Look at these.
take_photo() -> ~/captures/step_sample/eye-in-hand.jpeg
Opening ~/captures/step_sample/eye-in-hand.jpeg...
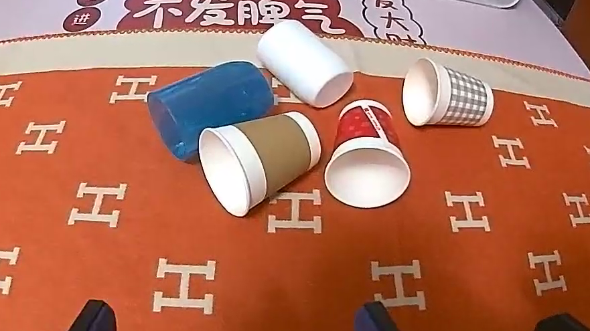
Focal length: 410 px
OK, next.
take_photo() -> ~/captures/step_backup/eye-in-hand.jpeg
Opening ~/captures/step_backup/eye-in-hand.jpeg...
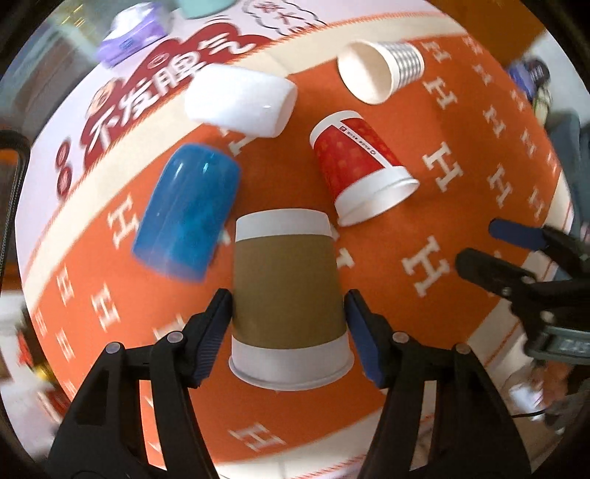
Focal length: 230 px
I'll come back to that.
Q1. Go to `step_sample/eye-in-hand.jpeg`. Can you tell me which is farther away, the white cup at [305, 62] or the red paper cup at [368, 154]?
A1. white cup

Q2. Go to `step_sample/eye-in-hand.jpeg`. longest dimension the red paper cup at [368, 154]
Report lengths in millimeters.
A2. 95

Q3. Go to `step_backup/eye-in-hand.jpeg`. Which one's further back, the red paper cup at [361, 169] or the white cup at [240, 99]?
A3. white cup

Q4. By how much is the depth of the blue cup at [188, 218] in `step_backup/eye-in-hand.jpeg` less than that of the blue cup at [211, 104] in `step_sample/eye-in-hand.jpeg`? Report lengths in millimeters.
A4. 199

